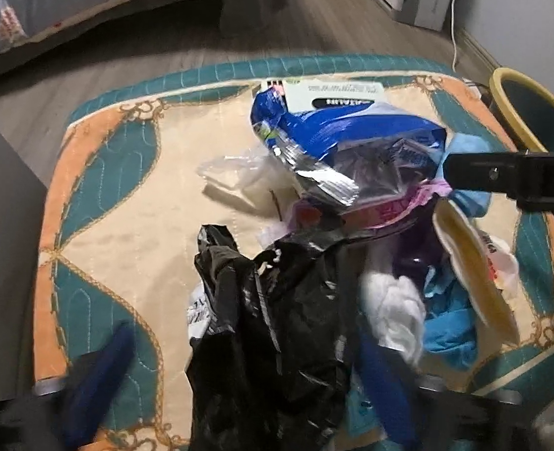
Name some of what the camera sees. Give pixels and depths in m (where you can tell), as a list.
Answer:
- yellow-rimmed bin (538, 112)
- blue foil wrapper (338, 132): 0.152 m
- patterned cushion (120, 231): 0.216 m
- crumpled black plastic bag (270, 340): 0.075 m

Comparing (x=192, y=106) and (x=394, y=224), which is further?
(x=192, y=106)

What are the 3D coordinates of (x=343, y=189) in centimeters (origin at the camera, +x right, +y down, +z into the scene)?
(3.0, -1.6, 13.6)

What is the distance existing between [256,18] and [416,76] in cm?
69.7

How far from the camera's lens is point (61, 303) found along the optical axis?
0.18 meters

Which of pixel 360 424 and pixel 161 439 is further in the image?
pixel 161 439

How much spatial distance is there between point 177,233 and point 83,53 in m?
1.05

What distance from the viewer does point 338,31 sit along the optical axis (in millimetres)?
857

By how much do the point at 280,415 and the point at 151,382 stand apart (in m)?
0.13

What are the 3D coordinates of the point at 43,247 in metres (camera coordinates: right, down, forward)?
(-0.197, 0.016, 0.204)

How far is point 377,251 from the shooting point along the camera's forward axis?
19.7 centimetres

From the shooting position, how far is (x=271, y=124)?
165mm

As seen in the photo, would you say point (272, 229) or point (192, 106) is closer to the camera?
point (272, 229)

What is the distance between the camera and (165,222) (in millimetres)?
223

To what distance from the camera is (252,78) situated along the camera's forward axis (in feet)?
0.97

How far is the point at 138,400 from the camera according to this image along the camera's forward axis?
15.7 cm

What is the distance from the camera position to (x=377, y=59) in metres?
0.32

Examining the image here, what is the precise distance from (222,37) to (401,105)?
74.0 centimetres
